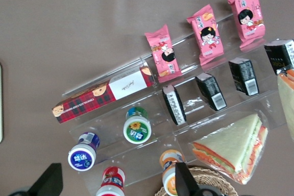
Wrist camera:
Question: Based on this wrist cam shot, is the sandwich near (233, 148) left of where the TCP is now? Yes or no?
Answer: no

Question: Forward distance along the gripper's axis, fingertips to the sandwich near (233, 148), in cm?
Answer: 17.4 centimetres

